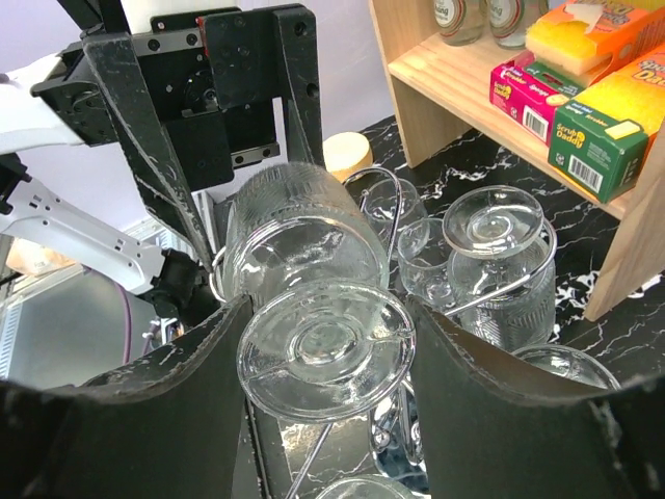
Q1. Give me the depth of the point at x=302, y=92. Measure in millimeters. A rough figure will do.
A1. 233 mm.

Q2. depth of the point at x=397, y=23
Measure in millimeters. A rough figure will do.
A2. 544 mm.

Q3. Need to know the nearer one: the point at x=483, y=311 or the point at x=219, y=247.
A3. The point at x=483, y=311.

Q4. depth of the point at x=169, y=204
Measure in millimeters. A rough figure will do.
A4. 242 mm.

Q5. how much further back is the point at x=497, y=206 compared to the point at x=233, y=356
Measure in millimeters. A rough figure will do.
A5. 136 mm.

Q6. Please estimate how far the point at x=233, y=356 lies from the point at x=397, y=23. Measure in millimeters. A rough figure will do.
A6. 561 mm.

